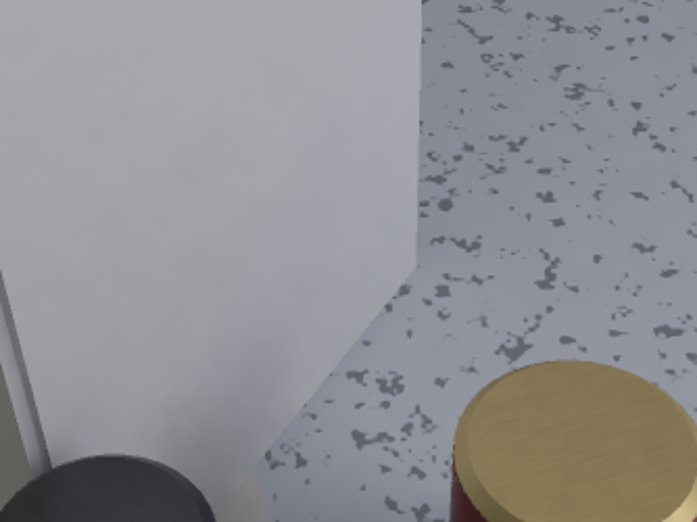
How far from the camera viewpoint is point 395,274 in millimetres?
623

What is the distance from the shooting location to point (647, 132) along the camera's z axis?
70.5 centimetres

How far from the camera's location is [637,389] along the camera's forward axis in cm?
44.8

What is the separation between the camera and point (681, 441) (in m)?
0.43

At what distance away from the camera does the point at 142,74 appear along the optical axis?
0.40 m
